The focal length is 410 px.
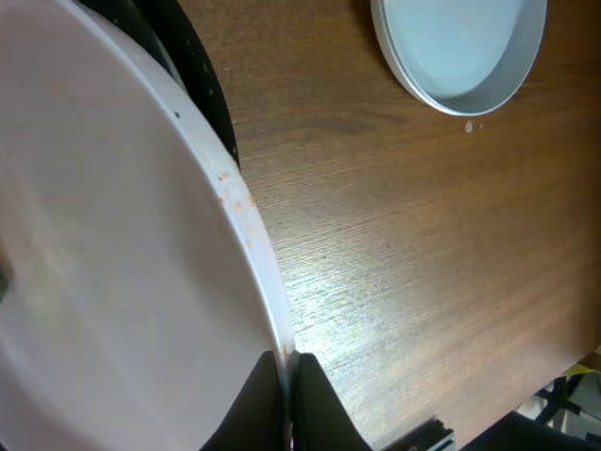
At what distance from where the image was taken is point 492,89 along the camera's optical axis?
0.370 m

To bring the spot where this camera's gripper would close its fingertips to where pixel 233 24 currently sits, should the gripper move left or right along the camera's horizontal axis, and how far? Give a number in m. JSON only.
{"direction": "left", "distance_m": 0.039}

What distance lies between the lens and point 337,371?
1.157ft

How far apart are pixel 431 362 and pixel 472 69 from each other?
0.284 metres

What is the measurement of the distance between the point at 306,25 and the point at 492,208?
27.0cm

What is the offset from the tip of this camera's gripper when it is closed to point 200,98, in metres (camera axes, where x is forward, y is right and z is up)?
(0.144, -0.056, 0.110)

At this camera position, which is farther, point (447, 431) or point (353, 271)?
point (447, 431)

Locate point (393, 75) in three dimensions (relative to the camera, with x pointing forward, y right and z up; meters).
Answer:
(0.329, 0.075, 0.121)

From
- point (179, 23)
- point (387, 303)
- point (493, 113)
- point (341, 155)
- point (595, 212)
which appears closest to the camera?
point (179, 23)

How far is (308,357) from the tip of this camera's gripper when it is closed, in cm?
1.0

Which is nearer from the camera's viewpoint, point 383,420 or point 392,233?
point 392,233

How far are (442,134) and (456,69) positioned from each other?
2.22 inches

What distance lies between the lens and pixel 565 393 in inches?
69.97

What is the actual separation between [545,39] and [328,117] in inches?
11.04

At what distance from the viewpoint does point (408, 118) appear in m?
0.345

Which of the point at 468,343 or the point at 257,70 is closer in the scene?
the point at 257,70

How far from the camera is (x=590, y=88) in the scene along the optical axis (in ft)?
1.575

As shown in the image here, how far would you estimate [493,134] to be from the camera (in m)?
0.405

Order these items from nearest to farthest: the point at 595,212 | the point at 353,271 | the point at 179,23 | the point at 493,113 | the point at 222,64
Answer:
the point at 179,23 < the point at 222,64 < the point at 353,271 < the point at 493,113 < the point at 595,212

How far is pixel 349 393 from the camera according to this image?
1.197ft

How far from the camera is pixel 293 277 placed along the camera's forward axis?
312mm

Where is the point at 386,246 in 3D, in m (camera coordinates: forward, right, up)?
(0.357, 0.074, -0.018)

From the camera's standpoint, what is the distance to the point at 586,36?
45.8 centimetres

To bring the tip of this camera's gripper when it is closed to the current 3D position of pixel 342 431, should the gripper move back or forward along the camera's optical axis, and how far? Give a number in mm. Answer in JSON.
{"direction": "back", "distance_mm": 35}

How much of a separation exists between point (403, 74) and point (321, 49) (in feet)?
0.224

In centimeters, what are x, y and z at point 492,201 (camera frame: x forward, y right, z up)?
(42.2, 19.7, 2.5)

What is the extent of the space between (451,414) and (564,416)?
1.766 m
